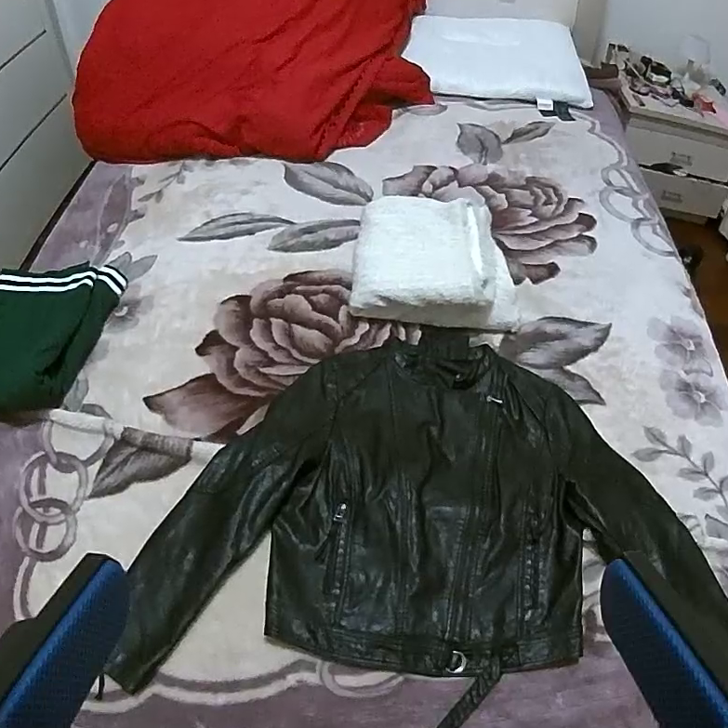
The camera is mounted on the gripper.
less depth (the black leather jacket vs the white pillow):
black leather jacket
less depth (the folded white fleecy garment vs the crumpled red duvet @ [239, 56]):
folded white fleecy garment
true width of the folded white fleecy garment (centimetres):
27.6
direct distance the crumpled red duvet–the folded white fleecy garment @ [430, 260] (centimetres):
79.5
